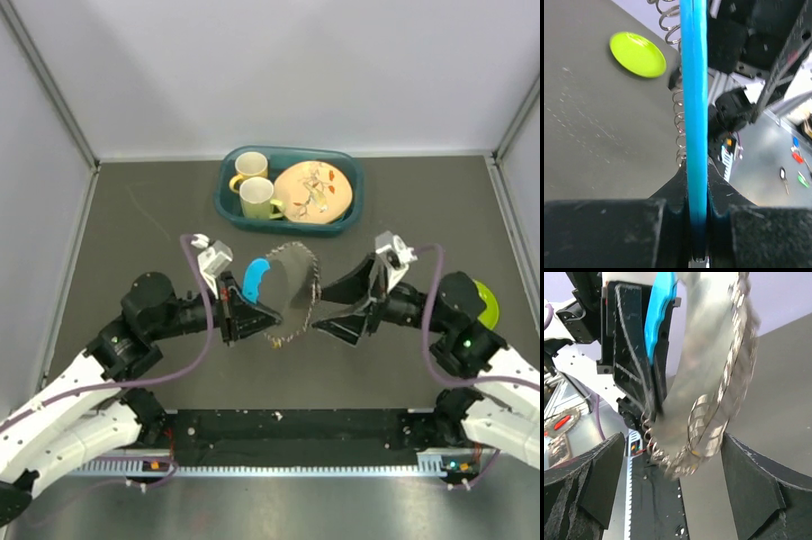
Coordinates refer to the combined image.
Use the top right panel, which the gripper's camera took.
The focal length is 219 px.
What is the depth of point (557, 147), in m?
0.366
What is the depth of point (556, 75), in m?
0.429
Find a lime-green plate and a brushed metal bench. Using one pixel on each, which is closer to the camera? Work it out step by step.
Lime-green plate: at (637, 54), depth ≈ 58.5 cm
Brushed metal bench: at (767, 156), depth ≈ 68.3 cm
Depths: 58.5 < 68.3
Closer: lime-green plate
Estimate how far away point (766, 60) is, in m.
0.223
